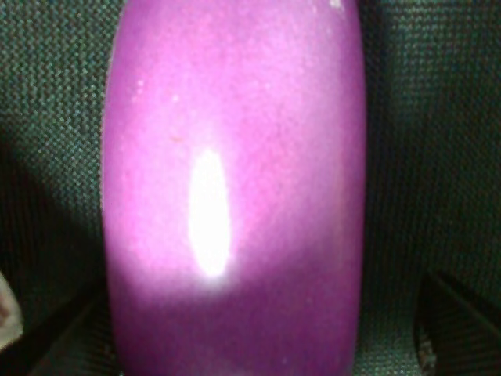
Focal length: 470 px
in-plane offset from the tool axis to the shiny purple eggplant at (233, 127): left 0.7 cm, then up 5.6 cm
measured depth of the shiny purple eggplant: 7.7 cm
